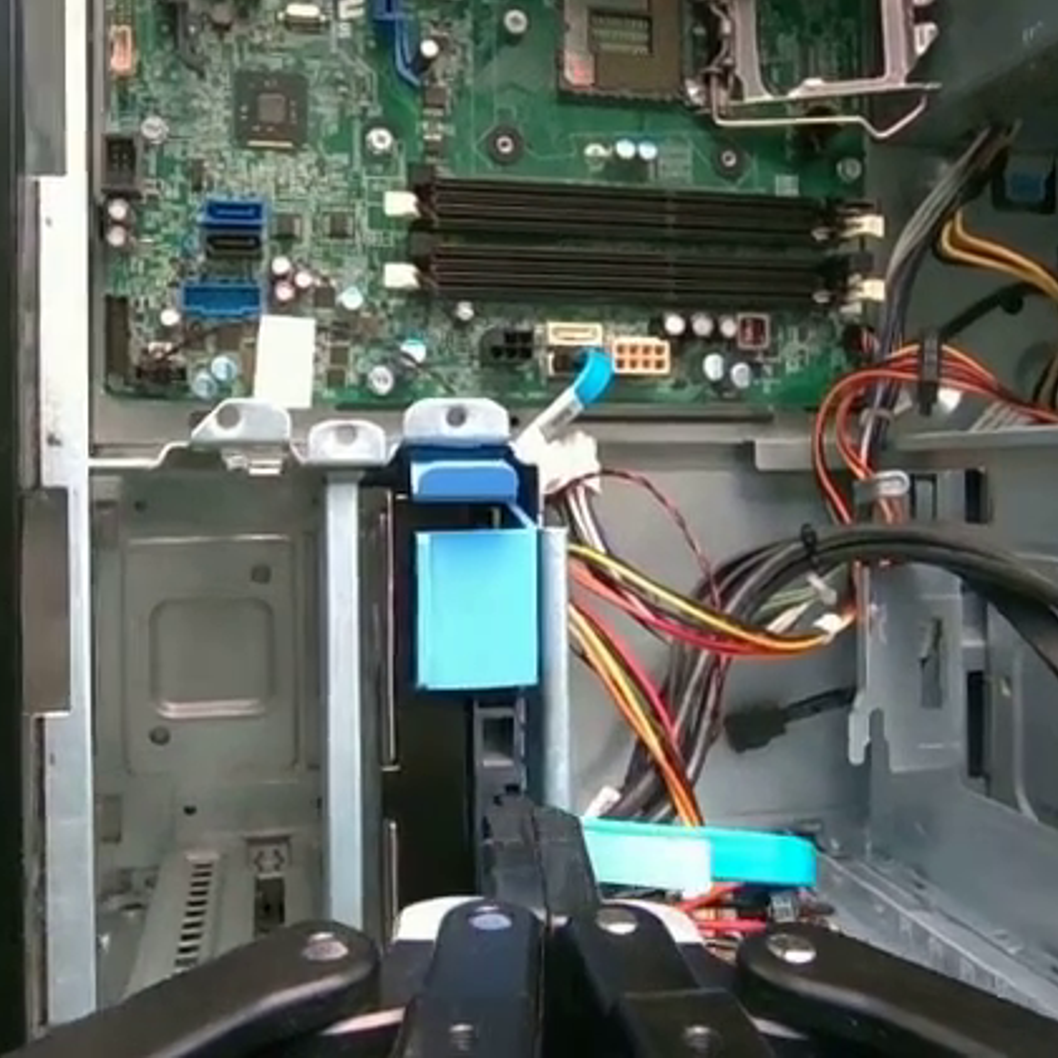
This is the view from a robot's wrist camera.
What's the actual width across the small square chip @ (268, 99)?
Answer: Just about 0.021 m.
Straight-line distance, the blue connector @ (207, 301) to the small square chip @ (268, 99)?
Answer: They're about 0.063 m apart.
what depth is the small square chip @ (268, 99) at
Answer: Around 0.293 m.
